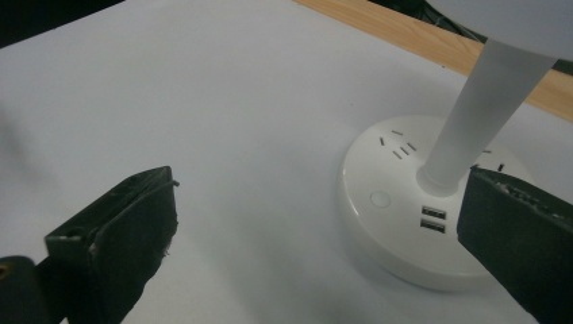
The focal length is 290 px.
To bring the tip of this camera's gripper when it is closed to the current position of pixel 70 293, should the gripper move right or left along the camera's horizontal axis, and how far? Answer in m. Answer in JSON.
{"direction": "left", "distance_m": 0.051}

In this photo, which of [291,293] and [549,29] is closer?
[549,29]

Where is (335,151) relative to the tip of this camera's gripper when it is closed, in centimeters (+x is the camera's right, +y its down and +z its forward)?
(3.1, -1.4, 12.2)

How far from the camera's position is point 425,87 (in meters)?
0.273

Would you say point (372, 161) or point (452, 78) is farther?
point (452, 78)

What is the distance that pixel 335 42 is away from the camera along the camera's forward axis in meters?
0.324

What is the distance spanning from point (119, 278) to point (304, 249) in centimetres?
13.9

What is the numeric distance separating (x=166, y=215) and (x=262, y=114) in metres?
0.194

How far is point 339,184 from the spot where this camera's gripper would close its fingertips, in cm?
8.1

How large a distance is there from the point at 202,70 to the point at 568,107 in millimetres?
355

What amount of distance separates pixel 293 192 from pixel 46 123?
0.796 feet

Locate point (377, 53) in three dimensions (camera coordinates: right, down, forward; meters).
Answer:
(0.096, -0.114, 0.307)

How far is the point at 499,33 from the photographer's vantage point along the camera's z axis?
0.257ft

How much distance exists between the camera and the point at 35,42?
0.356 metres

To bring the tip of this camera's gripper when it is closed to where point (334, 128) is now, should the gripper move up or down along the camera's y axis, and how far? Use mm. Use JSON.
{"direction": "up", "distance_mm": 34}

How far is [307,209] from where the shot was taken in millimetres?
206

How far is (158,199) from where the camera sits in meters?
0.076

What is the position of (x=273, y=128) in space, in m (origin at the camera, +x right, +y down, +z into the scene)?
(-0.011, -0.028, 0.252)

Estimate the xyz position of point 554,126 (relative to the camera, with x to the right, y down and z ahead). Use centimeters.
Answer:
(21.8, -2.9, 23.7)

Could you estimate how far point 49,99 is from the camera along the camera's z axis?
29.2 cm

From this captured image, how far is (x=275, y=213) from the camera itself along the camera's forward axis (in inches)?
8.07

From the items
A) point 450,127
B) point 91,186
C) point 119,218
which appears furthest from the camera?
point 91,186

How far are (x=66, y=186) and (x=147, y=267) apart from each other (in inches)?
8.19

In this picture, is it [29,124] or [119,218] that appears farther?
[29,124]

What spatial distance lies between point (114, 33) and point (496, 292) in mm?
452

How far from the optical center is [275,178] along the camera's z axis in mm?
222

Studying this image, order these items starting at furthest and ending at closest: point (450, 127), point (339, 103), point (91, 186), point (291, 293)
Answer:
point (339, 103), point (91, 186), point (291, 293), point (450, 127)
